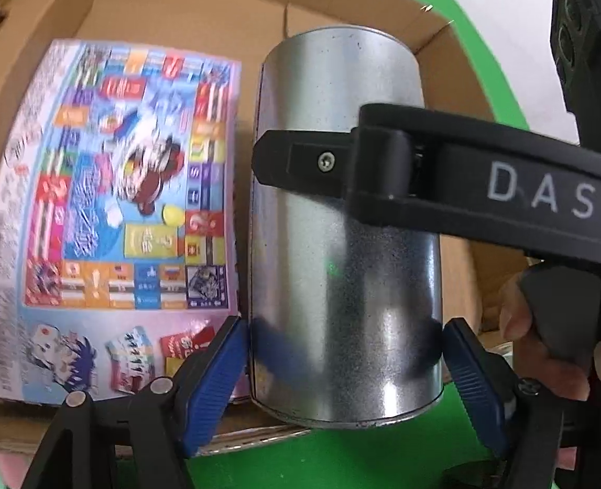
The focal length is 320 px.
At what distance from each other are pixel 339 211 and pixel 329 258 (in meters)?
0.016

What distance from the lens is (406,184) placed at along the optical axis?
6.0 centimetres

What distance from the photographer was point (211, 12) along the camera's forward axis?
22.3 centimetres

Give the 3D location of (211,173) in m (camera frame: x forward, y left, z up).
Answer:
(0.150, 0.044, 0.033)

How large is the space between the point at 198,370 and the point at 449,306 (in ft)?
0.737

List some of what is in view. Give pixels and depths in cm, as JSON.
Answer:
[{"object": "board game", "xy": [112, 206], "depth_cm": 12.5}]

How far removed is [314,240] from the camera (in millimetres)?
103

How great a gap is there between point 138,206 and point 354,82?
105mm

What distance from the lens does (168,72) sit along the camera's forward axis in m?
0.151

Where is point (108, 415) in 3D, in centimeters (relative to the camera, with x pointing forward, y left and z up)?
(6.6, 5.3, -4.5)

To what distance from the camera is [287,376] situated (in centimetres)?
10.4

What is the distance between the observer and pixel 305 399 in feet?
0.325

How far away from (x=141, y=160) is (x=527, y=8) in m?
1.242

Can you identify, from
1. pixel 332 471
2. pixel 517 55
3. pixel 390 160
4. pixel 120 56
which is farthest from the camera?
pixel 517 55

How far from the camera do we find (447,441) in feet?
0.706

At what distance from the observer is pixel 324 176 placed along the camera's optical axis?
0.093 meters

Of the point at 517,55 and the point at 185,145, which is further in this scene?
the point at 517,55

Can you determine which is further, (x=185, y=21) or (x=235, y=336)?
(x=185, y=21)
